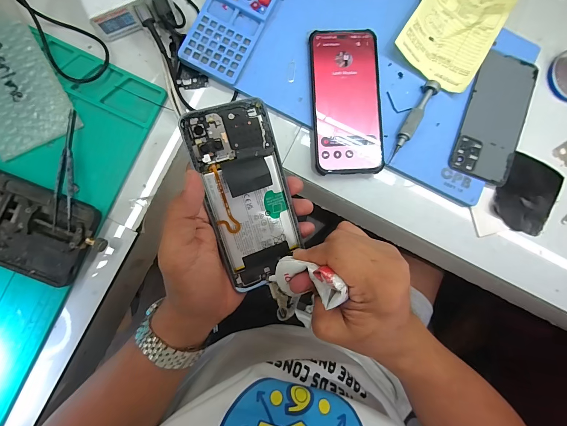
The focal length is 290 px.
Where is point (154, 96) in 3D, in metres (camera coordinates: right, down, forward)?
(-0.148, -0.134, 0.335)

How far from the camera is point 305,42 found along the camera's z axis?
1.135 ft

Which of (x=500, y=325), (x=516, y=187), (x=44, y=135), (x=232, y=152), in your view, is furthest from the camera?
(x=500, y=325)

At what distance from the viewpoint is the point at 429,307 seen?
0.537 metres

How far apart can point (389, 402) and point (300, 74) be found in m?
0.407

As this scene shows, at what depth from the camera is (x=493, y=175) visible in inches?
13.69

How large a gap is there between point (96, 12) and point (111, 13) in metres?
0.013

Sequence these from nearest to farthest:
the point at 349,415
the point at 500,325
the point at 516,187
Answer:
the point at 349,415 < the point at 516,187 < the point at 500,325

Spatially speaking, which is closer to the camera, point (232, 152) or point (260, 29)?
point (232, 152)

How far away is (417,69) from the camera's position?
350mm

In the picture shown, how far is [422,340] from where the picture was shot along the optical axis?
0.249 metres

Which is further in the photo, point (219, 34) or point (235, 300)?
point (219, 34)

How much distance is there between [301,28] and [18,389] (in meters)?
0.506

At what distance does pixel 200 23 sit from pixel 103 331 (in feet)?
1.270

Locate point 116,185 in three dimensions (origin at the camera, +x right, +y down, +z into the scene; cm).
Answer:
(-18.8, -3.1, 33.0)

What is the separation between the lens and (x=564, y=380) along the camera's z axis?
639mm

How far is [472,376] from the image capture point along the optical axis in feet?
0.922

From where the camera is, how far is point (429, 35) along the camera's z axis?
1.152ft

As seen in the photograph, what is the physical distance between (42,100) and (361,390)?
0.478 m

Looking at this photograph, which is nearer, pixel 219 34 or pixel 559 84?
pixel 219 34

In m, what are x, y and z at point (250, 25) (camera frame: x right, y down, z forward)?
(-0.037, -0.215, 0.335)

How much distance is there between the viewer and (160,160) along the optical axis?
34.0 centimetres

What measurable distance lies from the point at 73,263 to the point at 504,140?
509 mm
